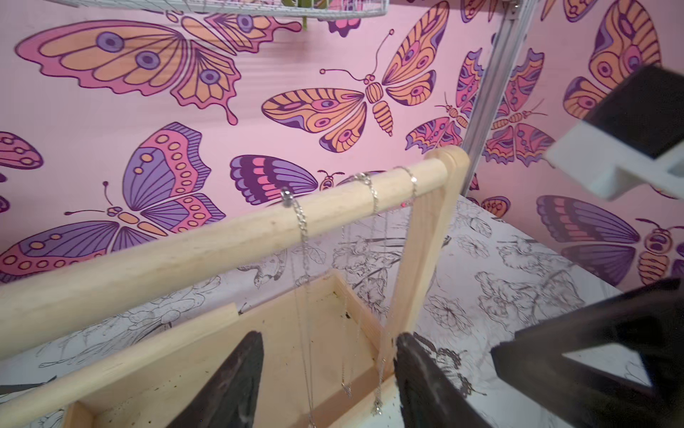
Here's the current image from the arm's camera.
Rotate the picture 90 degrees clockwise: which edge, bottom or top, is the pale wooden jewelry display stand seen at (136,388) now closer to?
top

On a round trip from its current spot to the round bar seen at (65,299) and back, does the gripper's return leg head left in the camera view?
no

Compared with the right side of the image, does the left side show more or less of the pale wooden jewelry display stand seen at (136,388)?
more

